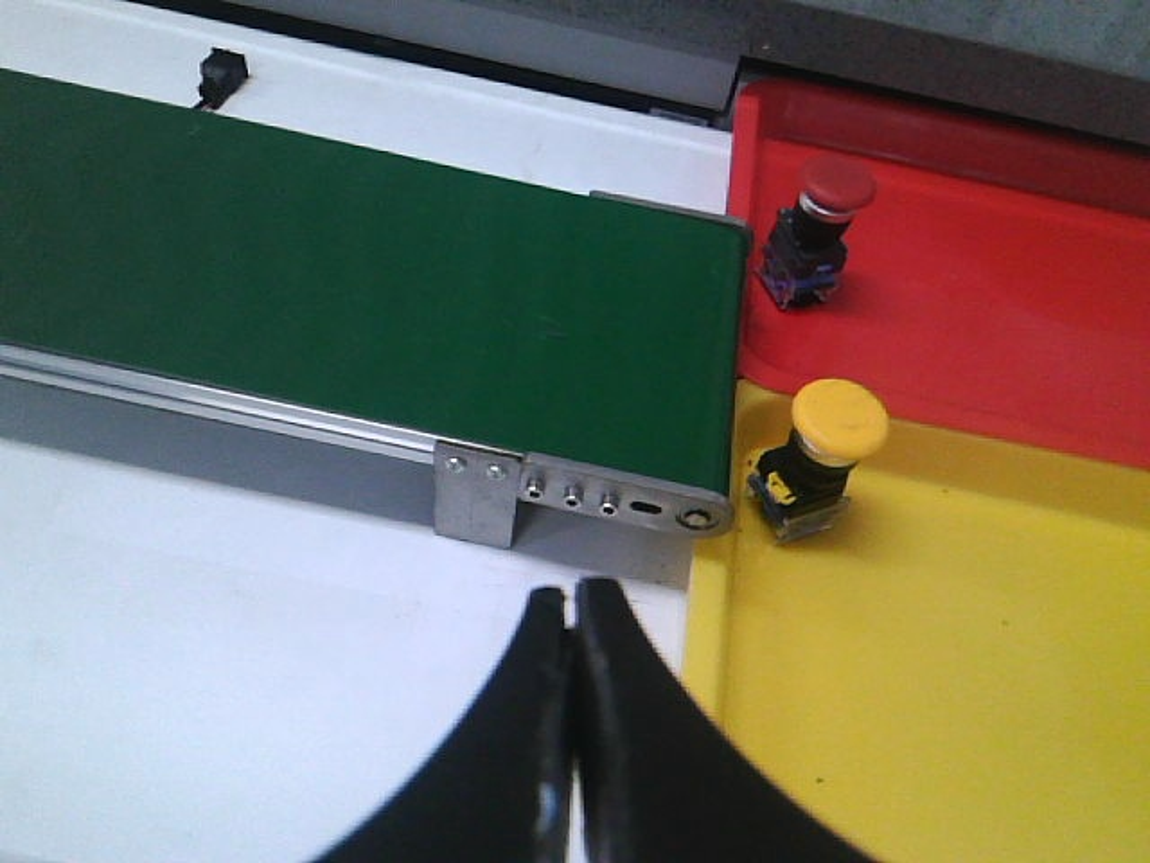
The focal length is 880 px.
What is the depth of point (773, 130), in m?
0.57
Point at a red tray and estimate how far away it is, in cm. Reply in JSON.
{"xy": [989, 310], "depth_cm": 49.8}
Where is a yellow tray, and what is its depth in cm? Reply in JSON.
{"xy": [928, 666], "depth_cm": 36.7}
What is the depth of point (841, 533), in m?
0.40
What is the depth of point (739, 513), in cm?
40.1
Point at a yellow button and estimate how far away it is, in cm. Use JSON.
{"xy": [840, 418], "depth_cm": 34.3}
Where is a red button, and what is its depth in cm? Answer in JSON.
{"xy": [840, 184], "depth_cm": 42.9}
